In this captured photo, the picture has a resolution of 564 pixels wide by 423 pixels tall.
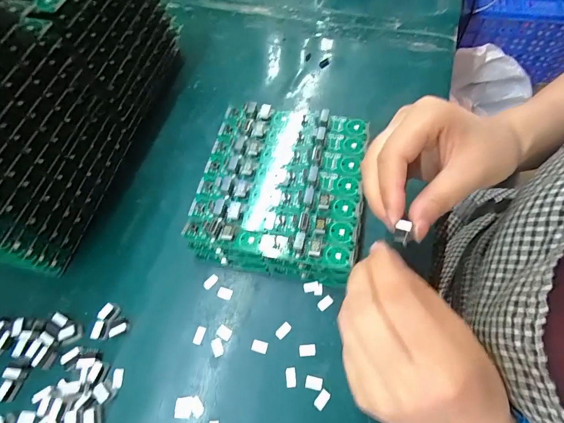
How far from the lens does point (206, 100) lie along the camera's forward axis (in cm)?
38.6

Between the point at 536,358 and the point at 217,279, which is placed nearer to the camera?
the point at 536,358

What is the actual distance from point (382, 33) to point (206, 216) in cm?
31.6

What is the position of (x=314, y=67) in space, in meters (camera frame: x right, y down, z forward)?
(0.038, -0.168, 0.399)

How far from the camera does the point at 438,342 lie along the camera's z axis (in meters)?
0.153

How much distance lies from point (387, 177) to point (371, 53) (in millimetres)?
268

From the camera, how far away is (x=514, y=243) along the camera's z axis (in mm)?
211

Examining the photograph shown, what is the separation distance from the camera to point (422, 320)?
15.9 cm

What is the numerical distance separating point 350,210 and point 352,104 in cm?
15.6

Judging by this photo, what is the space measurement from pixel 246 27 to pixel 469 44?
79.5 cm

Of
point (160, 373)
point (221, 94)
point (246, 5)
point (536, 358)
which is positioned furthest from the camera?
point (246, 5)

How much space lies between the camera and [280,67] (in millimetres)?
399

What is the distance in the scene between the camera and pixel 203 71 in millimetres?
403

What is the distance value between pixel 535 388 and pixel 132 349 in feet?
0.847

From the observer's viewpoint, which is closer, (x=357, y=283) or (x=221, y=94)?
(x=357, y=283)

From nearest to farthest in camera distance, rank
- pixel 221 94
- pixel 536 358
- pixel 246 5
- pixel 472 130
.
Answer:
pixel 536 358
pixel 472 130
pixel 221 94
pixel 246 5

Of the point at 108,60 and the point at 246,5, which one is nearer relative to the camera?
the point at 108,60

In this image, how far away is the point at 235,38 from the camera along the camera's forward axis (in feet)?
1.412

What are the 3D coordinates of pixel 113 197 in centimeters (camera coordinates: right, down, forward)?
(-16.4, -1.3, 33.4)

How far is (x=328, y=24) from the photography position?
42.7 centimetres

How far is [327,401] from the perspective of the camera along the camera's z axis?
0.240 m

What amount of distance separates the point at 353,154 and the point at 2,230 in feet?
0.908

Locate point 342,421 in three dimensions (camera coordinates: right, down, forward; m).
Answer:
(0.041, 0.142, 0.232)
